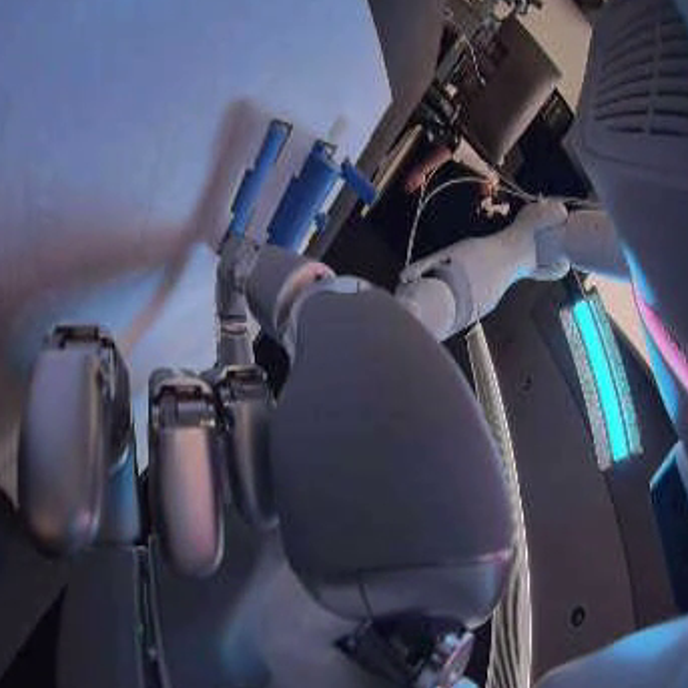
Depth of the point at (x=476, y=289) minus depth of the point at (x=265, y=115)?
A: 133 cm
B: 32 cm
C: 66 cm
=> B
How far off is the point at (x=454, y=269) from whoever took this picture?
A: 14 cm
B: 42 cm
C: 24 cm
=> B
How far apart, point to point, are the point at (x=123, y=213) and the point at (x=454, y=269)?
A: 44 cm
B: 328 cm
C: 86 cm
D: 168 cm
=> A
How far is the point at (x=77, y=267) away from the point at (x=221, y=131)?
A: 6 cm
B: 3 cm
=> A
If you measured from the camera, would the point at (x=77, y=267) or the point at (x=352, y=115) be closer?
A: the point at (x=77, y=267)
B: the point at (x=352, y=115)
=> A
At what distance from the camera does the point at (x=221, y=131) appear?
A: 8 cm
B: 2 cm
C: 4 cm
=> A
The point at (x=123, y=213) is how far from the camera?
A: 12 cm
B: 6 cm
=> B
